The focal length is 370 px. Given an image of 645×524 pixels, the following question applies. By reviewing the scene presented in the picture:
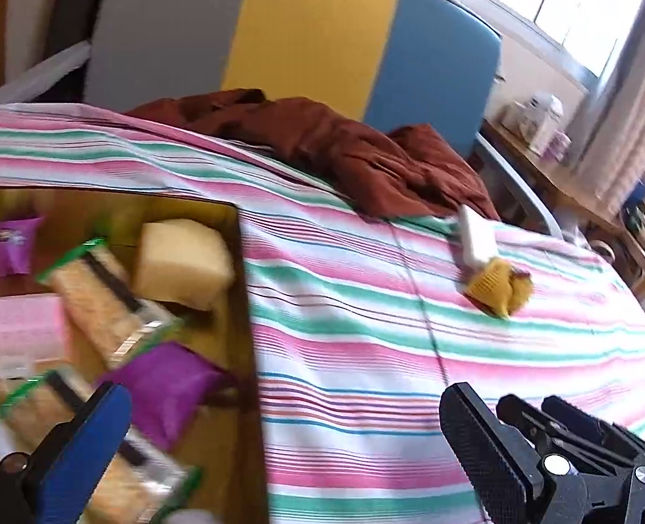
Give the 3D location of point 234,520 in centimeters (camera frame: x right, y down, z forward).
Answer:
(-4.3, 13.5, 15.5)

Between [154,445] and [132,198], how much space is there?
6.93 inches

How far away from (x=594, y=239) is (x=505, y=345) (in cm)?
124.2

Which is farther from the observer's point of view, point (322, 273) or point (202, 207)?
point (322, 273)

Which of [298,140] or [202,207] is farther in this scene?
[298,140]

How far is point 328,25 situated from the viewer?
0.806 m

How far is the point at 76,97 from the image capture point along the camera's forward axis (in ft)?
2.527

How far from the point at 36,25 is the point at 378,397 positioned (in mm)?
1493

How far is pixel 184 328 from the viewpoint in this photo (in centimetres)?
23.5

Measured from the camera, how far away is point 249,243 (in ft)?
1.022

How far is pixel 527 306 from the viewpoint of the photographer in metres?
0.425

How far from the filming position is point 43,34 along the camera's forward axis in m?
0.831

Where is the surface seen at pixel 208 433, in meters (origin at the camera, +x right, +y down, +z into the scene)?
(-0.063, 0.098, 0.188)

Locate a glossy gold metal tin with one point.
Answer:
[227,360]

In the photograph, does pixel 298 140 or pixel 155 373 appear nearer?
pixel 155 373

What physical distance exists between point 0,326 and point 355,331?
245mm

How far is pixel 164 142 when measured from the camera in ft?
1.306

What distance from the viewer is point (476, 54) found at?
913mm
